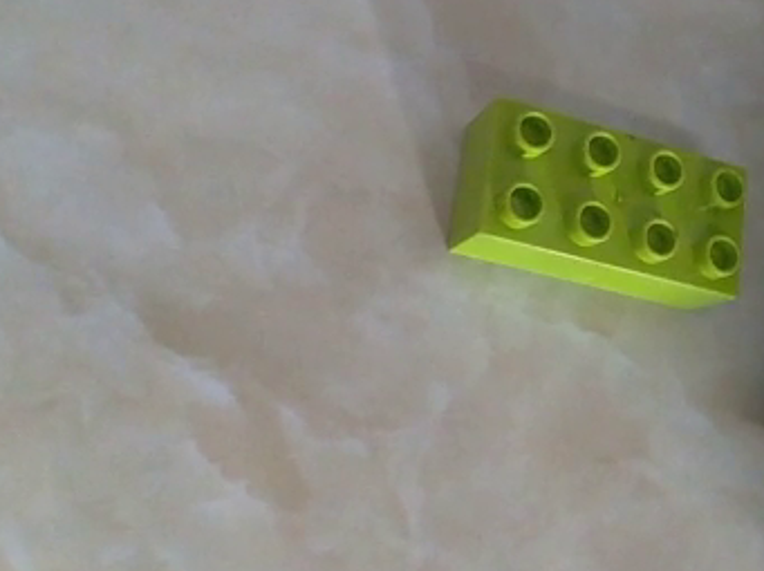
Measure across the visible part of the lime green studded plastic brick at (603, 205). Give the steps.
Actual span ≈ 6.5 cm
Edges: (459, 171), (740, 239)
Span in the image = √((740 - 459)² + (239 - 171)²) = 289 px
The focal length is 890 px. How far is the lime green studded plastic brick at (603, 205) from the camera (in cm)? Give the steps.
Distance = focal length × actual span / span in the image = 890 × 6.5 / 289 = 20.0 cm
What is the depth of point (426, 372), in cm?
19.3
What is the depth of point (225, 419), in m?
0.18
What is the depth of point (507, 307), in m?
0.20
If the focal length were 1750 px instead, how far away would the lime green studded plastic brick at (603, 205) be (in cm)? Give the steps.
Distance = focal length × actual span / span in the image = 1750 × 6.5 / 289 = 39.4 cm
